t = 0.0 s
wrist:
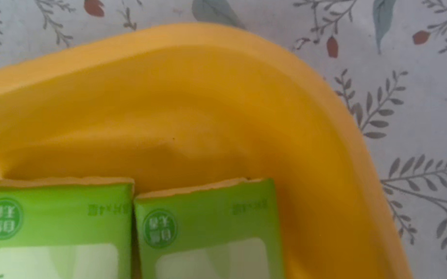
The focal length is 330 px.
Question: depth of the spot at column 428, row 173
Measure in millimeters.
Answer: Roughly 173 millimetres.

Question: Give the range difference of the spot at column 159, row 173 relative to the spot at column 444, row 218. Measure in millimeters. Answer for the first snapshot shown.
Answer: Roughly -31 millimetres.

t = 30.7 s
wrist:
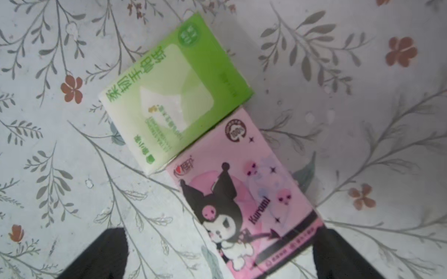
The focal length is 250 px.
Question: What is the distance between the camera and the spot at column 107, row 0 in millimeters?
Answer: Roughly 160 millimetres.

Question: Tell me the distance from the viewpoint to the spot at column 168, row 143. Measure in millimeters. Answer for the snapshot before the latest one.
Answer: Roughly 144 millimetres.

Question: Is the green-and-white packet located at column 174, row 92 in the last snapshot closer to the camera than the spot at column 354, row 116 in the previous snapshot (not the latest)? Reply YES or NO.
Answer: YES.

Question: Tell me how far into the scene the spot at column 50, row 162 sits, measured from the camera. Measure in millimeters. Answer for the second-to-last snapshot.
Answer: Roughly 133 millimetres.

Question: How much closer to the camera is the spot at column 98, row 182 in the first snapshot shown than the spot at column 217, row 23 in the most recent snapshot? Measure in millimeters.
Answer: 31 millimetres.

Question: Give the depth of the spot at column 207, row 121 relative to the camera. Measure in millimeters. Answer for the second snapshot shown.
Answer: Roughly 133 millimetres.

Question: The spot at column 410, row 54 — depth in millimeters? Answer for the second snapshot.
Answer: Roughly 138 millimetres.

